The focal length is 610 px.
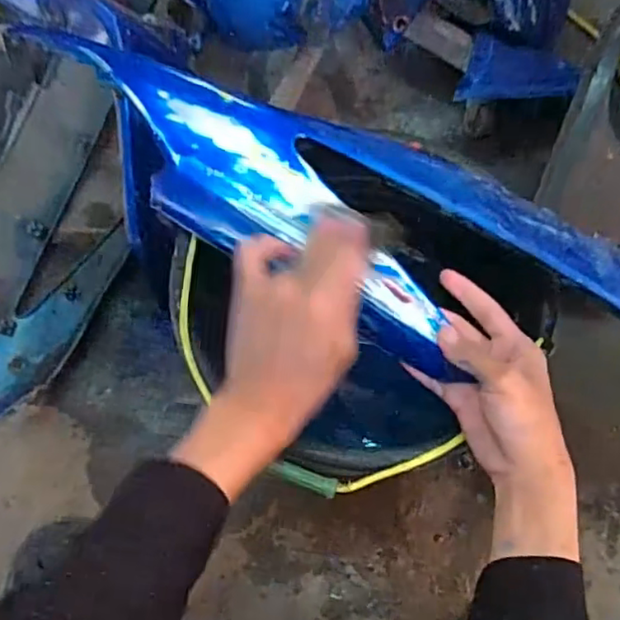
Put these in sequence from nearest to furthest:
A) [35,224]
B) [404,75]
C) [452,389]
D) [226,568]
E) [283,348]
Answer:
[283,348]
[452,389]
[226,568]
[35,224]
[404,75]

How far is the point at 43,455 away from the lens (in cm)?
71.3

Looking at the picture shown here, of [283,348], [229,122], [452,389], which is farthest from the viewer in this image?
[229,122]

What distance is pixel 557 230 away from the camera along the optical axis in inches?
20.26

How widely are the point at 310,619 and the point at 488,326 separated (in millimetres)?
400

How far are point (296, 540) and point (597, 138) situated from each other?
591mm

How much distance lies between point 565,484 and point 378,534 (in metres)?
0.335

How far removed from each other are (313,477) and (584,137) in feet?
1.824

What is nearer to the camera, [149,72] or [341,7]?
[149,72]

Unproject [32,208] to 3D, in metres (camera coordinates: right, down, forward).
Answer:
(-0.356, -0.125, 0.806)

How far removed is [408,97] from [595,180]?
1.041 feet

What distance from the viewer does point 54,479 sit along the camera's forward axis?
0.701 metres

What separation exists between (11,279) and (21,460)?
0.230 meters

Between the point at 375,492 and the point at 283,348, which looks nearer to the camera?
the point at 283,348

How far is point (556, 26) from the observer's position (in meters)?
0.888

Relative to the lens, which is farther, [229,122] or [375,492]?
[375,492]

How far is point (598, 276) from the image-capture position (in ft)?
1.572

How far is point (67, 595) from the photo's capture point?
0.324 metres

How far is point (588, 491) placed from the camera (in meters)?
0.715

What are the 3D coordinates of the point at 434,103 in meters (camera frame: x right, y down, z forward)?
(0.178, -0.287, 0.922)

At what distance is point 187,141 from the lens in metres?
0.512

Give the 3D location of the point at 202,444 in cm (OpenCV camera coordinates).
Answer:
(-6.7, 8.6, 37.1)

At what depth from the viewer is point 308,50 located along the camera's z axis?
78.4 cm
